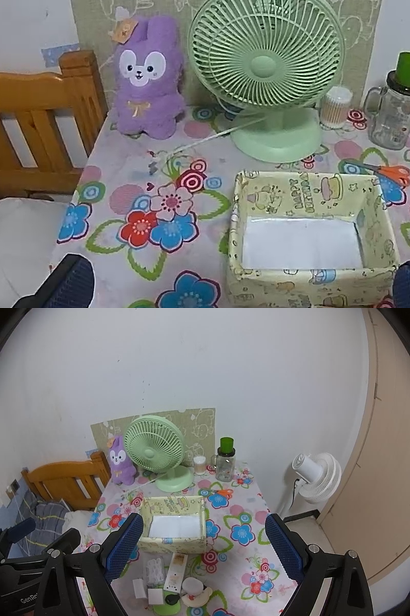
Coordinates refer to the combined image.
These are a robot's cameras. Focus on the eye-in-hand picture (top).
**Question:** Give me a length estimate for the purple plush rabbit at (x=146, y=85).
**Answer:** around 22.5 cm

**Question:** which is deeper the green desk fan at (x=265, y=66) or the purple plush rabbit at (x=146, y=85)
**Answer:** I'd go with the purple plush rabbit.

